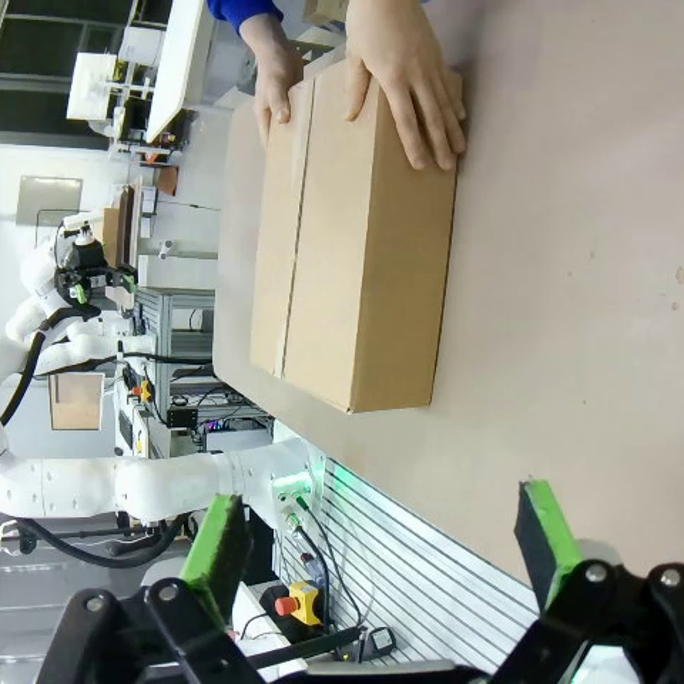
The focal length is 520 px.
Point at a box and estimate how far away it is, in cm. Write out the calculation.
Position in the image: (358, 242)
Endpoints: (337, 408), (370, 85)
Apparent span = √((370 - 337)² + (408 - 85)²) = 325 px
Actual span ≈ 30.8 cm
Depth = focal length · actual span / apparent span = 520 · 30.8 / 325 = 49.3 cm
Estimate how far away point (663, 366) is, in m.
0.326
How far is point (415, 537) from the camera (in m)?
0.761
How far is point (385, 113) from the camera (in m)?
0.441
